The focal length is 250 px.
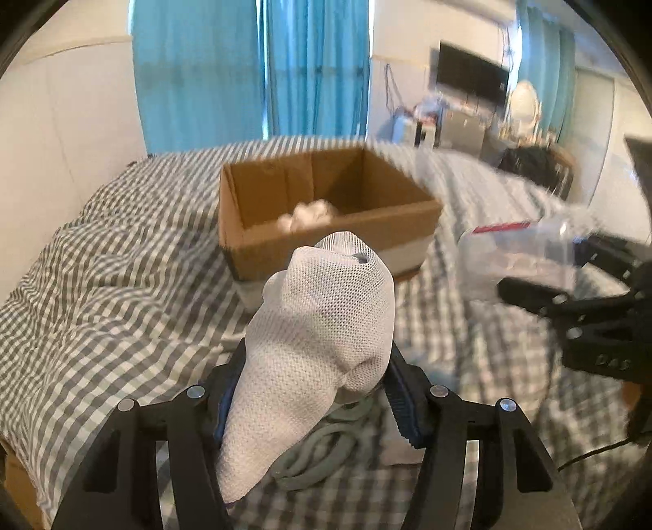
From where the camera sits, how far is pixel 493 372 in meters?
0.186

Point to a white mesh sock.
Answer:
(322, 326)

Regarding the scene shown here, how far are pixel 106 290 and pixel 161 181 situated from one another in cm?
34.6

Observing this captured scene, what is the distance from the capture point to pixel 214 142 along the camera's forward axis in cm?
112.6

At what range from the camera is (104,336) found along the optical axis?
0.544ft

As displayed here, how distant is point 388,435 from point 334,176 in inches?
12.73

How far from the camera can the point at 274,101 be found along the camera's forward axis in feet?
5.654

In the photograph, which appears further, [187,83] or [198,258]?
[187,83]

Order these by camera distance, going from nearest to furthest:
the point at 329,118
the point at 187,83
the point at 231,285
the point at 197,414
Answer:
the point at 197,414 → the point at 231,285 → the point at 187,83 → the point at 329,118

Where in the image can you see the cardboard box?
(326, 228)

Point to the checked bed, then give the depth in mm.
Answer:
[102,294], 220 mm

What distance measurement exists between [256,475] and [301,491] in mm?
108

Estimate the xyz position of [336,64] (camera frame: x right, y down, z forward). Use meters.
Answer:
(0.169, -1.766, 1.502)

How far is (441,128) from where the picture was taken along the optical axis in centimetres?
139.1

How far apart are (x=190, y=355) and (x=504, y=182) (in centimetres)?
74.1

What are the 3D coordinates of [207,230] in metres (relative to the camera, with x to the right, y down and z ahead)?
(-0.157, -0.071, 0.335)

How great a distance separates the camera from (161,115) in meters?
0.685

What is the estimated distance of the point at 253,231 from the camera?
0.342 metres

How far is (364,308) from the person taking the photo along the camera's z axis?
7.9 cm

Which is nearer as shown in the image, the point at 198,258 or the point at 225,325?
the point at 225,325
